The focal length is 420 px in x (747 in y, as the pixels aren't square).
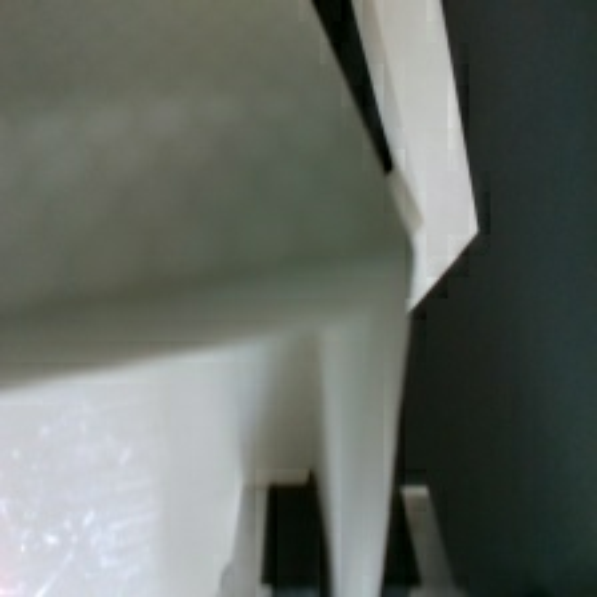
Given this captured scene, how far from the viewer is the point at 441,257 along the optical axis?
177mm

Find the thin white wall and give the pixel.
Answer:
(361,401)

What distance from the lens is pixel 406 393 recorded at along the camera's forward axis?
24.0cm

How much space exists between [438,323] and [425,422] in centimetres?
4.2

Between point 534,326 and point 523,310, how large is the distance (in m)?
0.014

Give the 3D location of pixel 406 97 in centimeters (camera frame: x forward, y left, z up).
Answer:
(15.0, -3.7, 3.9)

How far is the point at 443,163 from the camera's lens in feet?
0.533

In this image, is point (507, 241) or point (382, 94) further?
point (507, 241)

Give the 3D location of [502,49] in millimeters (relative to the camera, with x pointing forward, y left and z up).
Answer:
(185, -87, 60)

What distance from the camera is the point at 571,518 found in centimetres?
34.4

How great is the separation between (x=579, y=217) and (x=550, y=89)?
0.188ft

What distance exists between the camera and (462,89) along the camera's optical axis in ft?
0.611

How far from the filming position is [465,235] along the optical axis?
0.578ft

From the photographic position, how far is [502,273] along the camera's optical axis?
23.0 centimetres

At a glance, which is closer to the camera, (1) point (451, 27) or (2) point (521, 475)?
(1) point (451, 27)

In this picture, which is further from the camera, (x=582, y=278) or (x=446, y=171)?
(x=582, y=278)

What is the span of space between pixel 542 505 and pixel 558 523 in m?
0.032

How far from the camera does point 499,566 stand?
335 mm
